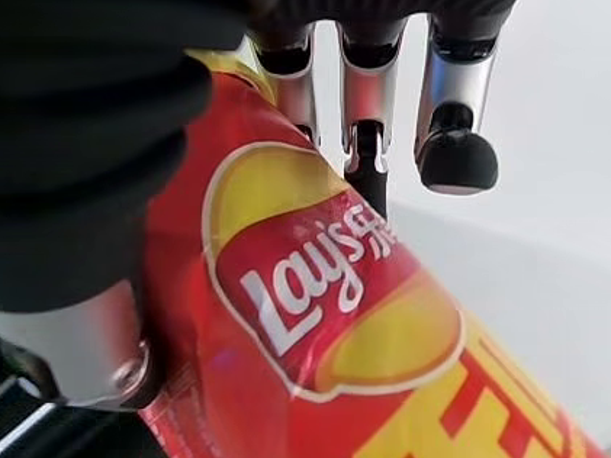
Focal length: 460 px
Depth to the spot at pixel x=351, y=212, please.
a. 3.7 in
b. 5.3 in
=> a
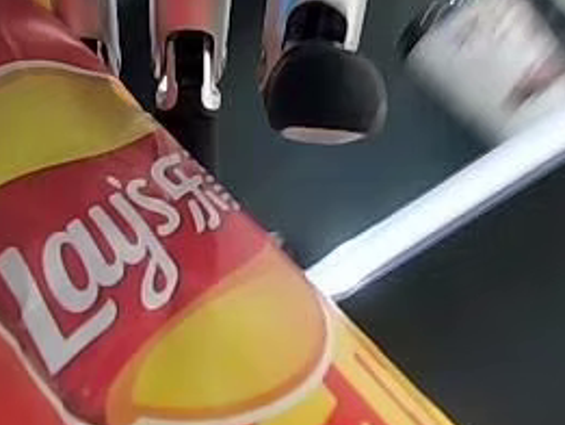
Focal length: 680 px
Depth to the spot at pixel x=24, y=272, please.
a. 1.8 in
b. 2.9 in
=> b
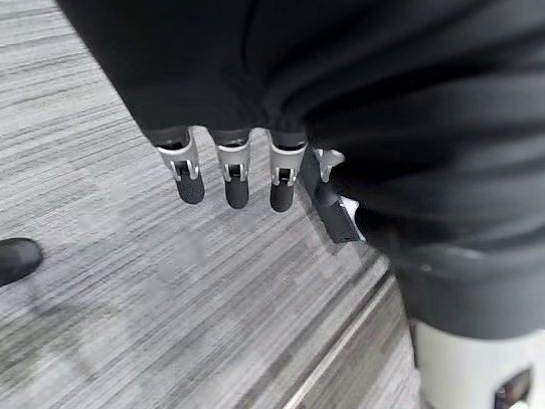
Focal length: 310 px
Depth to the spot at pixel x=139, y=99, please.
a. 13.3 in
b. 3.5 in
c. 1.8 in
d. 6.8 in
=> b
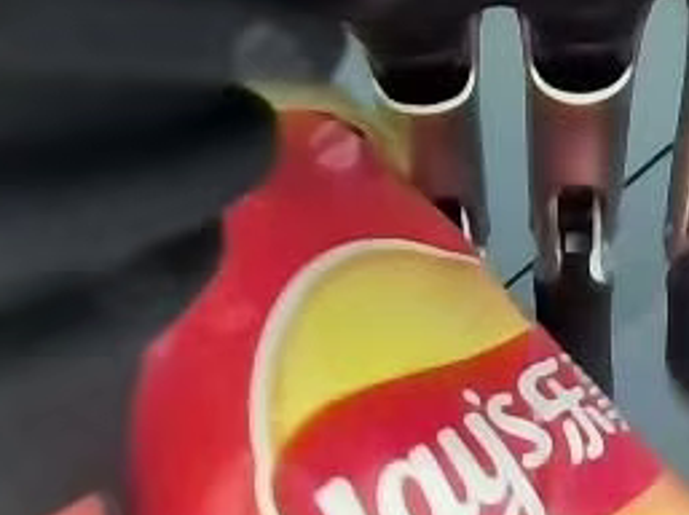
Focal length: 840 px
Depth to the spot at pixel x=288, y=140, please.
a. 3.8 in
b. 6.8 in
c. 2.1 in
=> a
